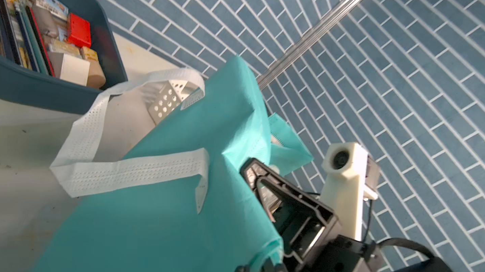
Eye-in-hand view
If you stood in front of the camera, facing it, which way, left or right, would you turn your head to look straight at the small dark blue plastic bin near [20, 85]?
Right.

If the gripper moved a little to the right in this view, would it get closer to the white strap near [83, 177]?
No.

